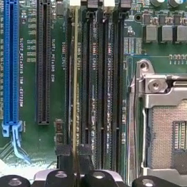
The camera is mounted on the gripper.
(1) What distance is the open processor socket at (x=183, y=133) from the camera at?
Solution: Around 8.0 in.
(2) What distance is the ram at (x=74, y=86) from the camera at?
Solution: Around 6.7 in.
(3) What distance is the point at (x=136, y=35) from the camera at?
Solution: Around 7.5 in.
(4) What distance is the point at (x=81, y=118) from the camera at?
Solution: Around 7.4 in.
